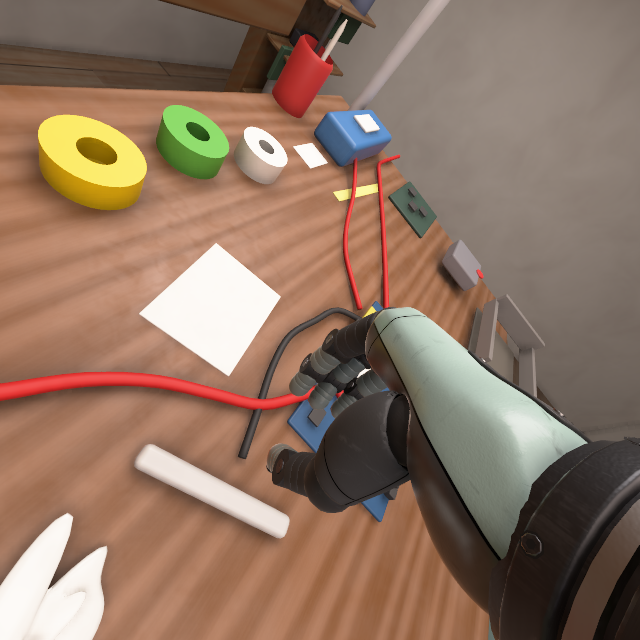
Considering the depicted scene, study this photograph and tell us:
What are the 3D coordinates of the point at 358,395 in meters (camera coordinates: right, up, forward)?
(0.025, -0.050, 0.202)

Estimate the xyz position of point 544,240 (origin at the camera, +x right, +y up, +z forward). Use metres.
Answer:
(1.880, 0.666, 2.554)

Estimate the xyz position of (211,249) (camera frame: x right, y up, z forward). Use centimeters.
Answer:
(-17.6, 11.4, 49.5)

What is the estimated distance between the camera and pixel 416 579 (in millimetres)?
474

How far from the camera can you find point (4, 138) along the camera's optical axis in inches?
14.89

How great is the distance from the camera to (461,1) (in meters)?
2.080

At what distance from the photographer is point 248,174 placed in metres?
0.628

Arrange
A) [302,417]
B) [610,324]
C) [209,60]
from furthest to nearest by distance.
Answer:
[610,324]
[209,60]
[302,417]

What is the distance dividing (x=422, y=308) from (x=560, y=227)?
7.917 ft

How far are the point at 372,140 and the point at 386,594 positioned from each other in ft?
3.509

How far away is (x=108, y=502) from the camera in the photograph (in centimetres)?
29.8

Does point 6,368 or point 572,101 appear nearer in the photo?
point 6,368

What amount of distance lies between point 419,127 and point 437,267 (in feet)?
7.029

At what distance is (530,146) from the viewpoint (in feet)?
7.524

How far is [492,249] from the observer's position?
9.109 ft

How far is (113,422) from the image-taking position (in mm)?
327

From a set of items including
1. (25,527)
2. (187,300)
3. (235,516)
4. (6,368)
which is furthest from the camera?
(187,300)

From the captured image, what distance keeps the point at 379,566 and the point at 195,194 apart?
2.150 feet

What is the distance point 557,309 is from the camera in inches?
109.32

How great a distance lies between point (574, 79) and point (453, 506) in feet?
9.963

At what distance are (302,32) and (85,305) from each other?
1662 mm

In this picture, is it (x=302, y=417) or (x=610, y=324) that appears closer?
(x=302, y=417)

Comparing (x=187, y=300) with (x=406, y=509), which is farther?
(x=406, y=509)
